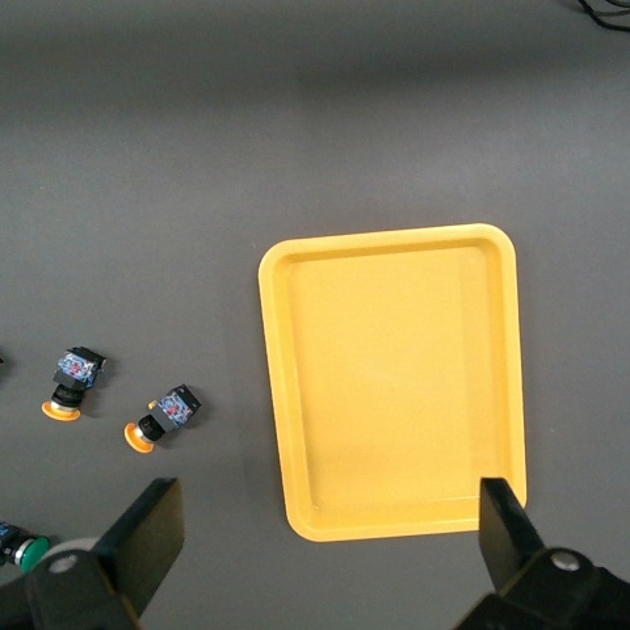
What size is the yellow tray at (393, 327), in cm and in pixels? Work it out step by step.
True span ≈ 33.4 cm
Edges: (384, 233), (409, 535)
Span in pixels = √((409 − 384)² + (535 − 233)²) = 303 px
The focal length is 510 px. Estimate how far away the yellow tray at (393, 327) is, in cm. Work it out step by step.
Distance from the camera = focal length × true span / span in pixels = 510 × 33.4 / 303 = 56.2 cm
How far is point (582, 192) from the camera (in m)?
0.542
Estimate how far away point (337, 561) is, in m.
0.603
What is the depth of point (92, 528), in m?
0.607
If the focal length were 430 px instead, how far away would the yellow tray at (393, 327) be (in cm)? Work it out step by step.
Distance from the camera = focal length × true span / span in pixels = 430 × 33.4 / 303 = 47.4 cm
